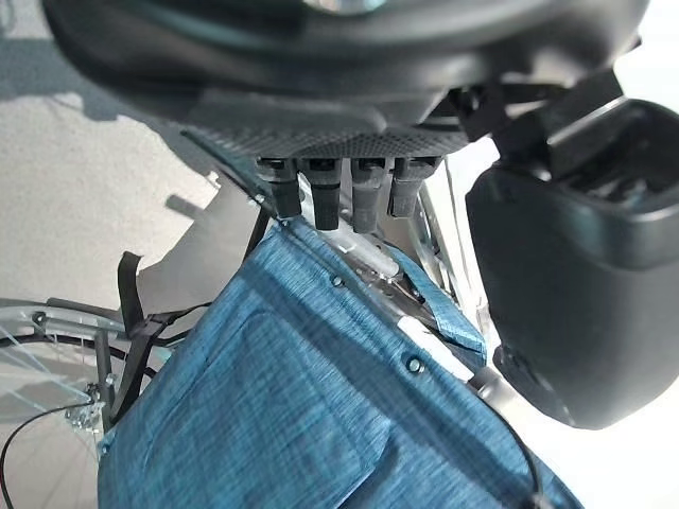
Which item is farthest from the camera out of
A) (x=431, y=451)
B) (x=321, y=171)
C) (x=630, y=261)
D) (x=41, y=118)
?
(x=41, y=118)

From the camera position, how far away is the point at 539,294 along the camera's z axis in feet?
0.207

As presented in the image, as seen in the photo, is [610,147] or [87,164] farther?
[87,164]

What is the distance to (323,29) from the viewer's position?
43 millimetres

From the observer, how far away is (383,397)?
10.52 inches

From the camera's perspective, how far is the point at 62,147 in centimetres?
51.8

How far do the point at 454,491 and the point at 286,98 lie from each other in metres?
0.275

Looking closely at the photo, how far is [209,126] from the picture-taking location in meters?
0.061

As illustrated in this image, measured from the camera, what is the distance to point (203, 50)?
45mm

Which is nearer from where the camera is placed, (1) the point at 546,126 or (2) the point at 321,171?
(1) the point at 546,126

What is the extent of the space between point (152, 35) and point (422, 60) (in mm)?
37

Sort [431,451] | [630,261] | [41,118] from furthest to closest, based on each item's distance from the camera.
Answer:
[41,118] > [431,451] > [630,261]

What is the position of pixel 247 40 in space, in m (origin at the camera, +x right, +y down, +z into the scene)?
(-0.014, -0.030, 0.044)

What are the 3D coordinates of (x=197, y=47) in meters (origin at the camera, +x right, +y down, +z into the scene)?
(-0.022, -0.030, 0.044)

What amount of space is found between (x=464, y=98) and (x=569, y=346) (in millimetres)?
51

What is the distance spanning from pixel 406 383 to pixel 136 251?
640mm

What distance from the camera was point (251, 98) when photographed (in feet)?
0.177

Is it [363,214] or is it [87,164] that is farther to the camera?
[87,164]

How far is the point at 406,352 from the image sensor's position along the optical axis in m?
0.273

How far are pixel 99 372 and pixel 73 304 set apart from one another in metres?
0.142

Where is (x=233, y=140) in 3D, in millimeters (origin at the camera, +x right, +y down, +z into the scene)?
(-27, -28, 72)

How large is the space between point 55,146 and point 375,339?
1.973 feet

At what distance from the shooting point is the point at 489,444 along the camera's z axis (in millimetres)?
232
